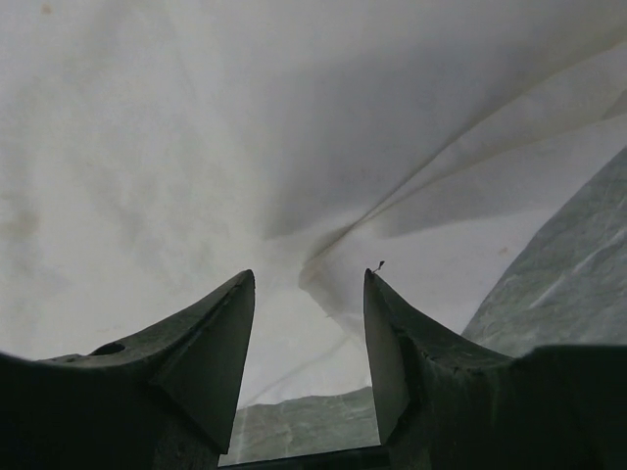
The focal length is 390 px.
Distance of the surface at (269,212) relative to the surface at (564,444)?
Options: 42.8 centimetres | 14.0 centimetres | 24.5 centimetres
14.0 centimetres
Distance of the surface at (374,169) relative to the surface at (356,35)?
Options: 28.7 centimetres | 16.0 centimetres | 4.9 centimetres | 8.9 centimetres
4.9 centimetres
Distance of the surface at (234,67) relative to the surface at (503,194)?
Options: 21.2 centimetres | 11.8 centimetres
11.8 centimetres
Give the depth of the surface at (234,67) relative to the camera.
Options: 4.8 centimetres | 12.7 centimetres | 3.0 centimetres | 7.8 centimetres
12.7 centimetres
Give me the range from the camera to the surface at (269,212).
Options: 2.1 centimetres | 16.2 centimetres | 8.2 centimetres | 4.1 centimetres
16.2 centimetres
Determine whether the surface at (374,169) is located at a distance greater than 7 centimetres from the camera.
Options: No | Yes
Yes
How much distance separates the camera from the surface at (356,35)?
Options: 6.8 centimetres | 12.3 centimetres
12.3 centimetres
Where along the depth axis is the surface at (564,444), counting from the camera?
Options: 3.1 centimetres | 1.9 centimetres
3.1 centimetres
